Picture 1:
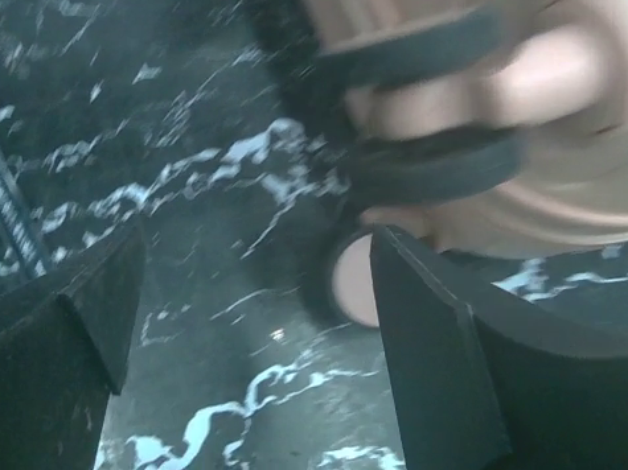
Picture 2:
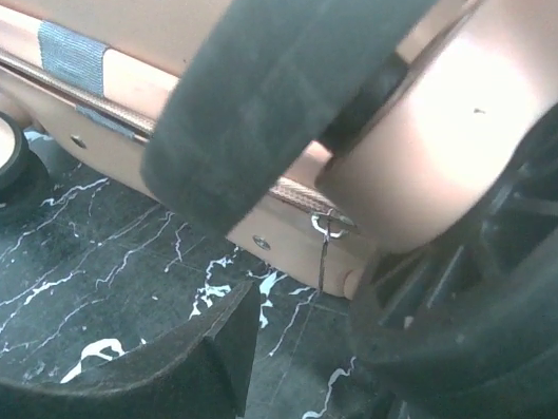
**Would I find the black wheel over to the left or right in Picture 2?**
Left

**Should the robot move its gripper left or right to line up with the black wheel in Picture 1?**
Right

